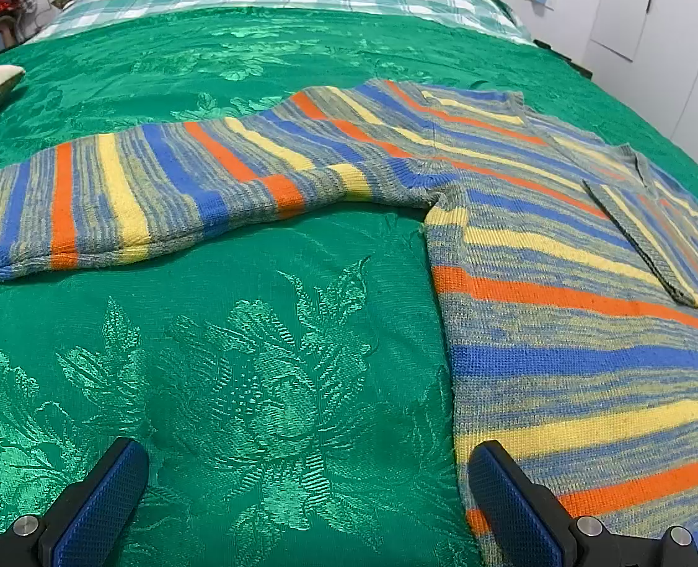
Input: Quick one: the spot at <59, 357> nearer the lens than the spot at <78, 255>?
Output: Yes.
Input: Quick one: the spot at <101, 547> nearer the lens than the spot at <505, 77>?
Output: Yes.
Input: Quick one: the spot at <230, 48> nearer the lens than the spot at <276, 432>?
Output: No.
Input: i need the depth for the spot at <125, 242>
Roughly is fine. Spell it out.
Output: Twelve centimetres.
